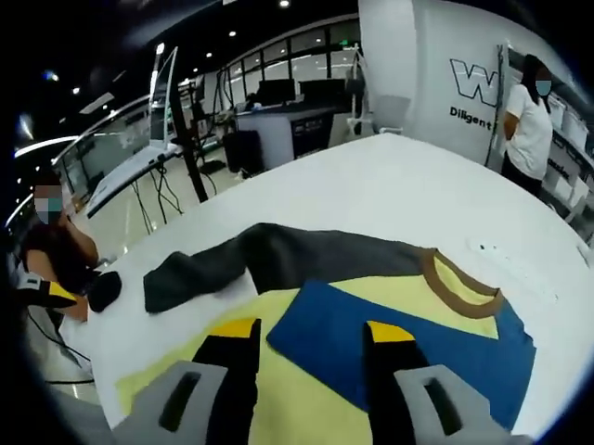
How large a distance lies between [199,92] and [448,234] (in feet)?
9.22

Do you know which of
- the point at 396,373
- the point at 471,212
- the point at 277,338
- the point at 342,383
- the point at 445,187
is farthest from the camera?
the point at 445,187

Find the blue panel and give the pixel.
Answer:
(455, 361)

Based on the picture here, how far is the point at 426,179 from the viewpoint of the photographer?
40.6 centimetres

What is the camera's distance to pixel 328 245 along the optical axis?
24.6cm

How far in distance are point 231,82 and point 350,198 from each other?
6.09m

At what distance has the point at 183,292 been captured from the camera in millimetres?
205

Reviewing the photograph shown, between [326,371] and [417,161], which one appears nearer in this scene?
[326,371]

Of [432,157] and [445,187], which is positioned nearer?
[445,187]

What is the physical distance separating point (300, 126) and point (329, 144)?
0.46 meters

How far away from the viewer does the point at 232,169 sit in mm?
2322

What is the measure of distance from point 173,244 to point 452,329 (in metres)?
0.41

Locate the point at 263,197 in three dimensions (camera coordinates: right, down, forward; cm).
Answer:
(-8.6, -6.6, 36.8)

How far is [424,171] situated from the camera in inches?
17.48

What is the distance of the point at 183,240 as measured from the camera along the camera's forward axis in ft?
0.94

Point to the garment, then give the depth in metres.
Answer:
(371, 314), 0.175 metres

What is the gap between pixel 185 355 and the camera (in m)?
0.14

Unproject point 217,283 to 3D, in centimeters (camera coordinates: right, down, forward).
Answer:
(-10.8, 6.1, 21.2)

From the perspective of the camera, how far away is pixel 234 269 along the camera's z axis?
20.3 cm
